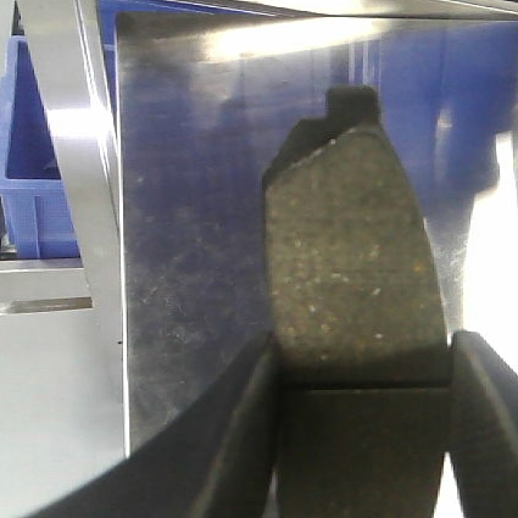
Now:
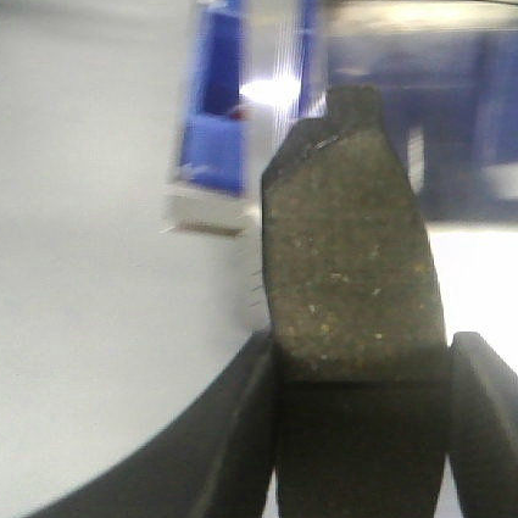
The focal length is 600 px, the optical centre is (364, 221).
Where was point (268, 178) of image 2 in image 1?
on the gripper
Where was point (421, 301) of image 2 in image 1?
moved
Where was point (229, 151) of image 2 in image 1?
[56, 214]
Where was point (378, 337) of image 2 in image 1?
moved
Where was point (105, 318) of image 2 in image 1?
out of view
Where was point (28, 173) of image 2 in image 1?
out of view
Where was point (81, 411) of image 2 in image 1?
out of view
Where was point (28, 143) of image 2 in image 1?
out of view
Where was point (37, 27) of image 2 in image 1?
out of view
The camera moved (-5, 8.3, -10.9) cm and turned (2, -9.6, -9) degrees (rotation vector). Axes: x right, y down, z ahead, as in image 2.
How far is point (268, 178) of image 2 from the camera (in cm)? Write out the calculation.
Match in image 1: it moves with the camera, so can't triangulate
Estimated depth ≈ 12.1 cm
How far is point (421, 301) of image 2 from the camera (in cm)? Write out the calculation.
Match in image 1: it moved, so can't triangulate
Estimated depth ≈ 11.7 cm
